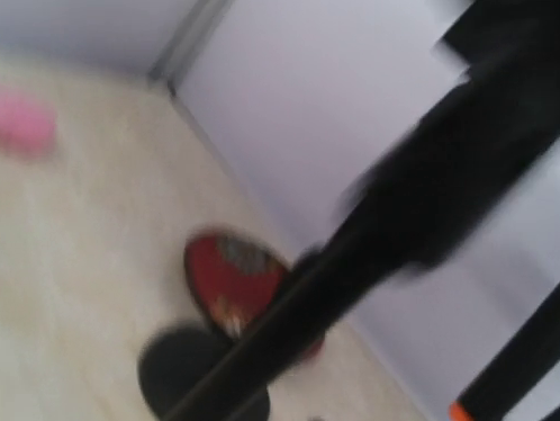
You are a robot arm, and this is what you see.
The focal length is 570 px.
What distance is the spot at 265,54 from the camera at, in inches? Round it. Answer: 29 inches
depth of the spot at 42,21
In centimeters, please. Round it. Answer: 64 centimeters
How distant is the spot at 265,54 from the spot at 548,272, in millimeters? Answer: 437 millimeters
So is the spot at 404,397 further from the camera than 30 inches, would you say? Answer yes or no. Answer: no
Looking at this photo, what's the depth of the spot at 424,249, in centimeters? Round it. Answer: 9 centimeters
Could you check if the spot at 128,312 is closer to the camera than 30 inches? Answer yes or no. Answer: yes
